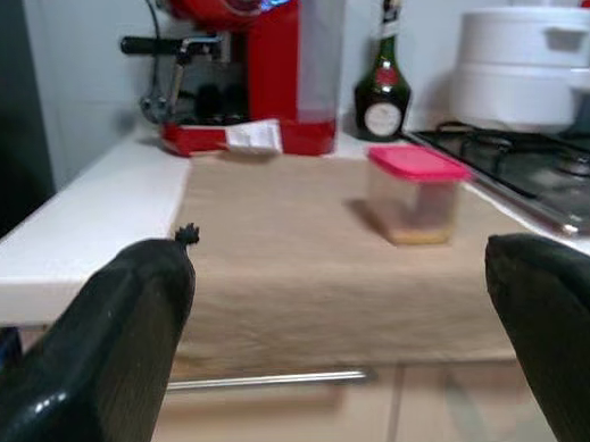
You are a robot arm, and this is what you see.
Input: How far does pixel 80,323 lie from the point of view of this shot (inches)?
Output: About 2.5 inches
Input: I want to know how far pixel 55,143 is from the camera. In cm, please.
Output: About 84.0 centimeters
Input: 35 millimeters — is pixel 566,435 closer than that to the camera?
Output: No
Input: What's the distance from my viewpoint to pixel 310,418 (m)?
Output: About 0.419 meters
